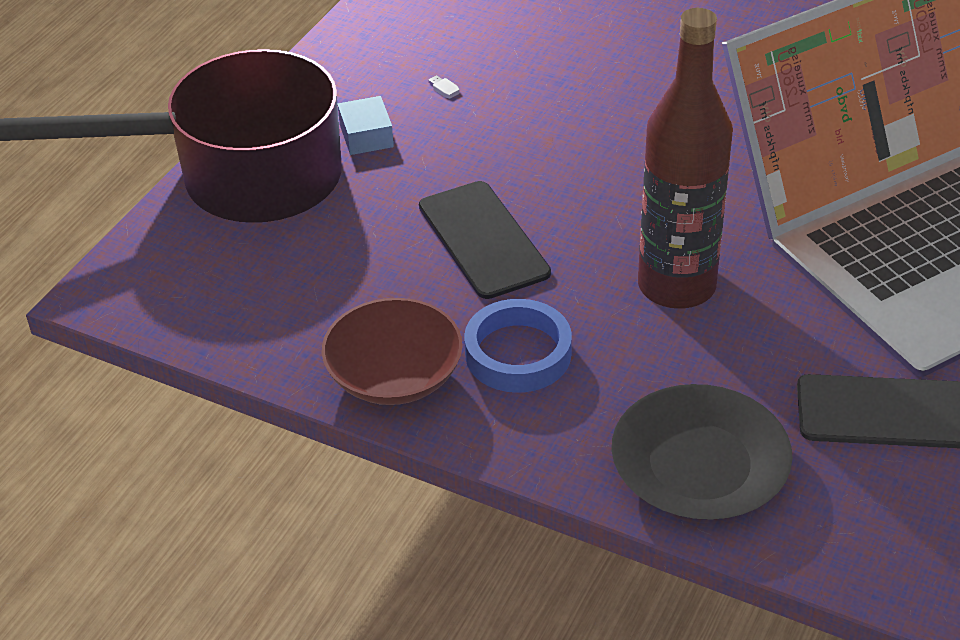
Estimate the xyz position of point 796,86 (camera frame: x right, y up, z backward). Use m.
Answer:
(0.308, 0.227, -1.589)

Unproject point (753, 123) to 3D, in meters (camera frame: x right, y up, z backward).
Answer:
(0.263, 0.189, -1.575)

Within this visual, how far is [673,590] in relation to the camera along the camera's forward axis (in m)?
2.255

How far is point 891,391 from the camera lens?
1459 millimetres

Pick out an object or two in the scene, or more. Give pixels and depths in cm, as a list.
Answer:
- phone [484,239]: 161.9 cm

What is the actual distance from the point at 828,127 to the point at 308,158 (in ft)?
1.692

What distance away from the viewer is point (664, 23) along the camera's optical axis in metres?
1.898

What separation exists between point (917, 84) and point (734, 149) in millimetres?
197

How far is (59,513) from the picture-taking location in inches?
93.67

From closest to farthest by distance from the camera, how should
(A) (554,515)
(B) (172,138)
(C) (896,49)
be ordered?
(A) (554,515), (C) (896,49), (B) (172,138)

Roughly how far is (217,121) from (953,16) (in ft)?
2.532

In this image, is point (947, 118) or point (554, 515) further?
point (947, 118)

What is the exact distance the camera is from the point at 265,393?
1.486m

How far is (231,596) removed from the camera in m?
2.265

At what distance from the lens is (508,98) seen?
1.800 metres

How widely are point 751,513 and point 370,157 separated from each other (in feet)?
1.963

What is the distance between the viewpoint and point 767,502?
1381mm

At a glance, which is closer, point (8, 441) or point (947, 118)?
point (947, 118)
